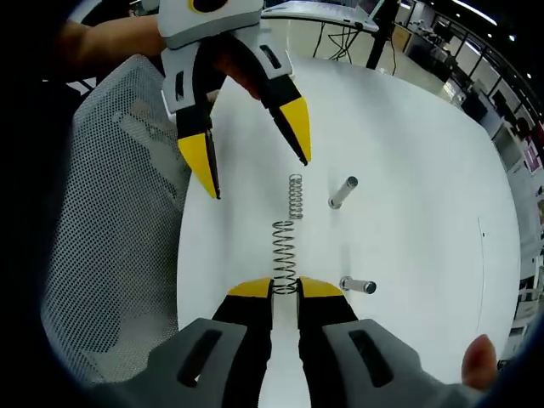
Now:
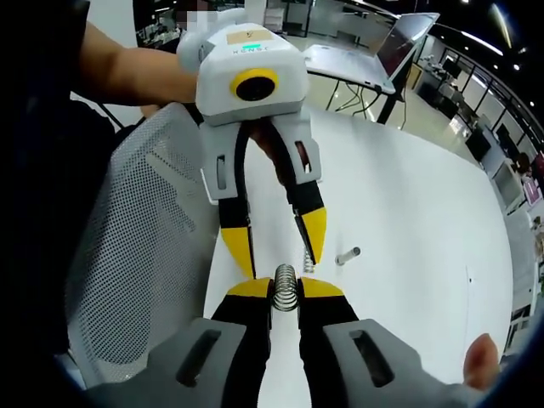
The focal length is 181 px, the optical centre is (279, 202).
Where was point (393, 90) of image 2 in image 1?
[376, 27]
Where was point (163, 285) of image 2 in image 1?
[132, 248]
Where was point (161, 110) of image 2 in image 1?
[124, 62]
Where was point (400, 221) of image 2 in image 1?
[402, 160]
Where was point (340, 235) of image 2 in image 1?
[332, 173]
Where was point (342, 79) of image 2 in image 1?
[319, 20]
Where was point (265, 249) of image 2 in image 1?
[243, 193]
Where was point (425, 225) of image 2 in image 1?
[430, 167]
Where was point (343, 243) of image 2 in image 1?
[337, 180]
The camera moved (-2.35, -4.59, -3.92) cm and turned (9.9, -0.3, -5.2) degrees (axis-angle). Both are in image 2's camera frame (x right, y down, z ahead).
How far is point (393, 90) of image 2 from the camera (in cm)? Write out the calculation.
Match in image 1: (376, 27)
Lens distortion: too large to triangulate
Depth ≈ 28.6 cm
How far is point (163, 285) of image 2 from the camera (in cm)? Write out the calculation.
Match in image 1: (132, 248)
Lens distortion: too large to triangulate
Depth ≈ 18.6 cm
